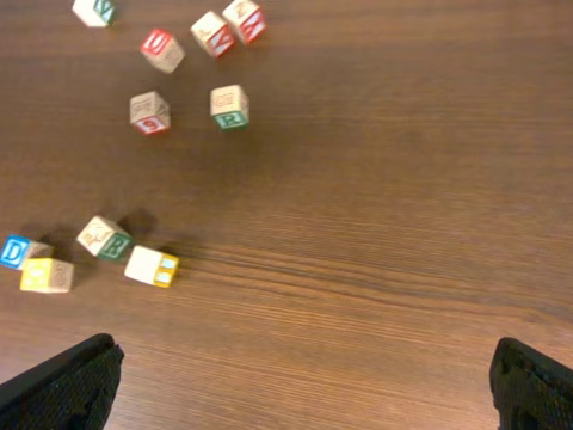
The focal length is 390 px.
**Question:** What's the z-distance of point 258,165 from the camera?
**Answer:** 40.1 centimeters

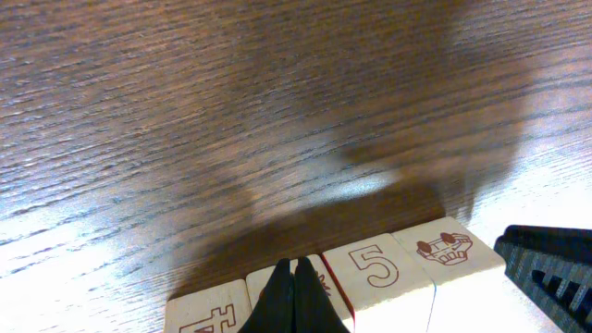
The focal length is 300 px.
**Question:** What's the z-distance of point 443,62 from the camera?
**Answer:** 10.0 centimeters

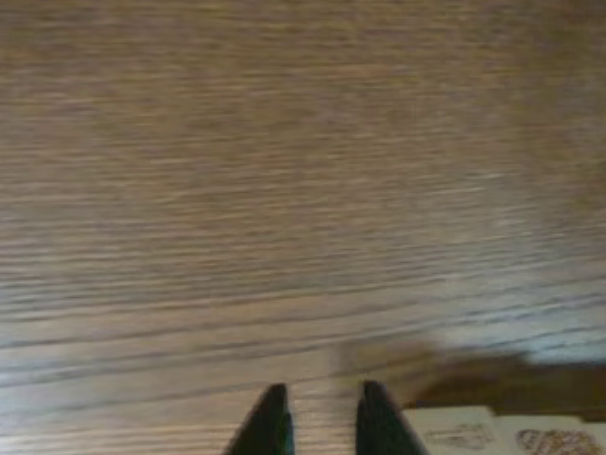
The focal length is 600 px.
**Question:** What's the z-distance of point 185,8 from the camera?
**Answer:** 15.5 centimeters

